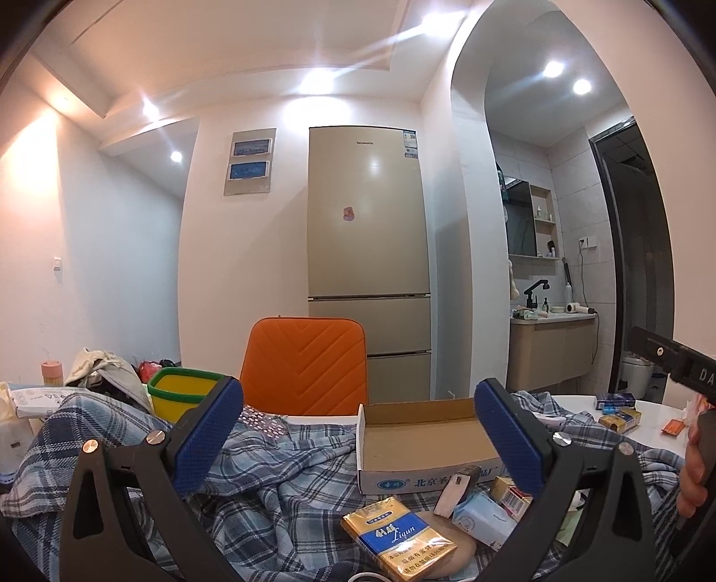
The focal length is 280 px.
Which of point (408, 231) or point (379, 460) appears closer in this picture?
point (379, 460)

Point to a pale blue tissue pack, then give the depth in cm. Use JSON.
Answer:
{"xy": [481, 517], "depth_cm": 15.9}

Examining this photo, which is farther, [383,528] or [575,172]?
[575,172]

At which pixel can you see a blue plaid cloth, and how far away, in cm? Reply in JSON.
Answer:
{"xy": [278, 484], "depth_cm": 25.7}

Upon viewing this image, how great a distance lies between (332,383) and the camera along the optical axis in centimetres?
66.7

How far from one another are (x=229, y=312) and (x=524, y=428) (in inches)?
68.02

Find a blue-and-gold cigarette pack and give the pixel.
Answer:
[398,537]

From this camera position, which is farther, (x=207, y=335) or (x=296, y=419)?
(x=207, y=335)

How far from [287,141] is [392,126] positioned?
29.35 inches

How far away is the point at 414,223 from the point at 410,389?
0.728 metres

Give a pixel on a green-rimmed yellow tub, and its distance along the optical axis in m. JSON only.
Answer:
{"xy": [184, 394], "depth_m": 0.332}

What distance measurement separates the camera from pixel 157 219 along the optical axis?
2689 mm

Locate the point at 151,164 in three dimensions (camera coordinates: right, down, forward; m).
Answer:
(-2.267, -1.482, 2.128)

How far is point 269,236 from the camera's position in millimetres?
1599

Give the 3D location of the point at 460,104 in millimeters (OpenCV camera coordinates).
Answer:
(620, -1157, 1252)

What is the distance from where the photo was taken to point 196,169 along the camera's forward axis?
5.069 ft

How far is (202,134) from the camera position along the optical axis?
1.545 metres

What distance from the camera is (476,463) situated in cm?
25.2

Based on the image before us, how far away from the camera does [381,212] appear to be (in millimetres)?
1144

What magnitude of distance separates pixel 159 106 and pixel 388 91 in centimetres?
184.9

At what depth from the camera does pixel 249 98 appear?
1.558m

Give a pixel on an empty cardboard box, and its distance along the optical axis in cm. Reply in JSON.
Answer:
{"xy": [421, 441], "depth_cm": 37.3}
